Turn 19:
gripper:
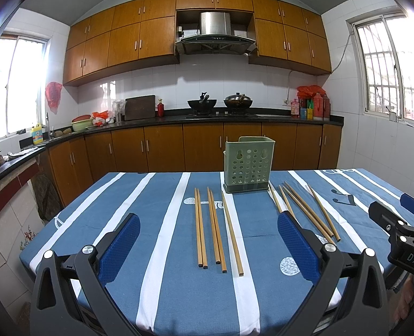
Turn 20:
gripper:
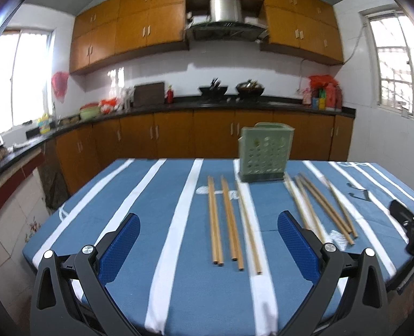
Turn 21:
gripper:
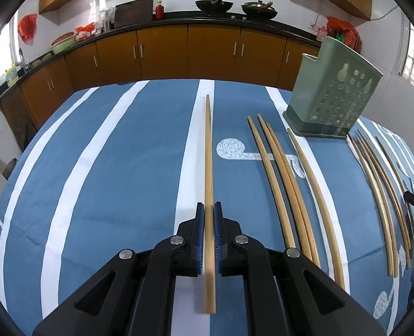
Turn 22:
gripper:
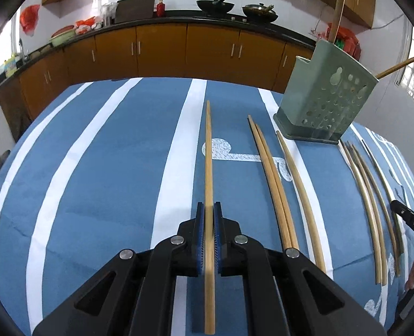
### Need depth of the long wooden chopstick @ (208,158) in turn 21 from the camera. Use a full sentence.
The estimated depth of the long wooden chopstick @ (208,158) in turn 21 from the camera is 160 mm.

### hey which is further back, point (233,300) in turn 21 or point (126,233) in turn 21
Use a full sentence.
Between point (233,300) in turn 21 and point (126,233) in turn 21, the greater distance from the camera belongs to point (126,233) in turn 21.

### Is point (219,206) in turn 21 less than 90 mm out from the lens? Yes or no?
No.

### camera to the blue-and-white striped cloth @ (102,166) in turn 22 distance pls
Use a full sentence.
The camera is separated from the blue-and-white striped cloth @ (102,166) in turn 22 by 144 mm.

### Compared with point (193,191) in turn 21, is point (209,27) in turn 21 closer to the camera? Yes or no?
No.

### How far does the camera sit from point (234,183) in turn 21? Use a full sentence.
Seen from the camera, point (234,183) in turn 21 lies at a depth of 149 mm.

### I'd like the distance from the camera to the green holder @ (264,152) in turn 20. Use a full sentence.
In camera coordinates, the green holder @ (264,152) in turn 20 has a depth of 387 mm.

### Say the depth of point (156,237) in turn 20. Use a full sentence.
The distance from the camera to point (156,237) in turn 20 is 255 mm.

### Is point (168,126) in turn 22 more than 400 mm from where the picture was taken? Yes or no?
No.

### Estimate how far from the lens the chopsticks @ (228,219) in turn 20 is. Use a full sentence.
The estimated depth of the chopsticks @ (228,219) in turn 20 from the camera is 288 mm.

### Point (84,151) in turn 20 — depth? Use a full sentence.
Point (84,151) in turn 20 lies at roughly 1356 mm from the camera.

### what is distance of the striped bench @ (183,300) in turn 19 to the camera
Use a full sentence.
Seen from the camera, the striped bench @ (183,300) in turn 19 lies at a depth of 165 mm.

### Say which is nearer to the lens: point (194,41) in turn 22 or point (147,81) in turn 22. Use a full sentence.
Between point (194,41) in turn 22 and point (147,81) in turn 22, the one more in the foreground is point (147,81) in turn 22.

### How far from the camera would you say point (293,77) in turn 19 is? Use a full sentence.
Point (293,77) in turn 19 sits 1835 mm from the camera.

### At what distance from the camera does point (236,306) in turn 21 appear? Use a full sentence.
Point (236,306) in turn 21 lies at roughly 82 mm from the camera.

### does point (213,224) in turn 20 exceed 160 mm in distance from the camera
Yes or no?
Yes.

